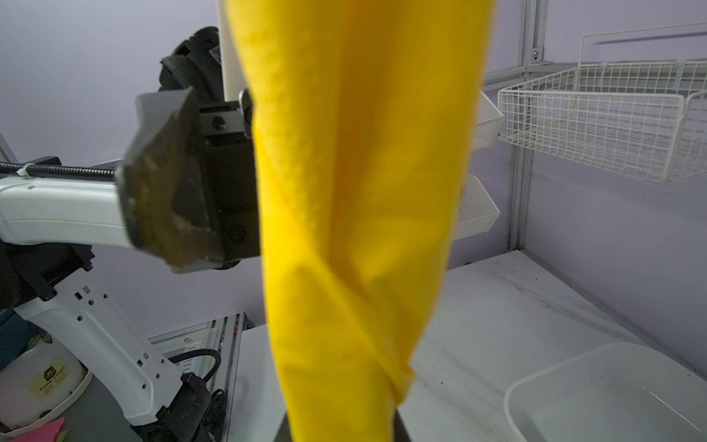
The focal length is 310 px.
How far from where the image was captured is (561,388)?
46.1cm

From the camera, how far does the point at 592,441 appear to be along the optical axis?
42.2 centimetres

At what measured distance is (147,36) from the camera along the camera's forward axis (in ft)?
1.646

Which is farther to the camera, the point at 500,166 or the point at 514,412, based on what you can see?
the point at 500,166

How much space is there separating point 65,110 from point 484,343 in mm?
852

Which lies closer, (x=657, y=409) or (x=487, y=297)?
(x=657, y=409)

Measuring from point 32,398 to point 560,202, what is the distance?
1.113 m

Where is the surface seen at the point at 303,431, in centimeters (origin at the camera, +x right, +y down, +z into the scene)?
(-1.0, 3.9, 6.1)

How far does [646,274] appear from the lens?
546 millimetres

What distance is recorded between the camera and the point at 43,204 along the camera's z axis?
0.810 feet

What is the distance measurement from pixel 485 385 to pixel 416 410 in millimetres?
118

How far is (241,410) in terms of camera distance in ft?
1.746

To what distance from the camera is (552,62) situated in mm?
617

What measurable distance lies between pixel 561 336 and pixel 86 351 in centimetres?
71.7

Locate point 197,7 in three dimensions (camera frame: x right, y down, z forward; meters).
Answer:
(-0.269, -0.342, 0.503)

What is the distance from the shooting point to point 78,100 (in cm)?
51.2

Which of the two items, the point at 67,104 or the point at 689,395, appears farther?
the point at 67,104
